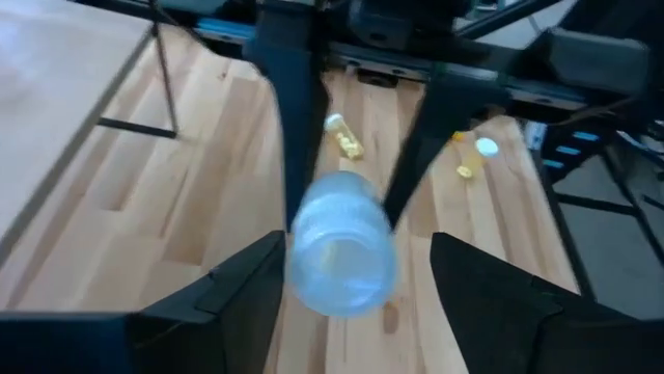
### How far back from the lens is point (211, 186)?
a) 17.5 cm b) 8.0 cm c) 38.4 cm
c

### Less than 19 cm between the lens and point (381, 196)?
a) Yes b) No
b

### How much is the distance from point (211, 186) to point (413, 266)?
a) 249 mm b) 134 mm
a

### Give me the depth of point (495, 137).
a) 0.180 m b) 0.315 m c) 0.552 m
c

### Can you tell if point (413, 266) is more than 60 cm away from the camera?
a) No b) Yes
a

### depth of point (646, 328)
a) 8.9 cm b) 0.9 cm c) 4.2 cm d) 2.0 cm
c

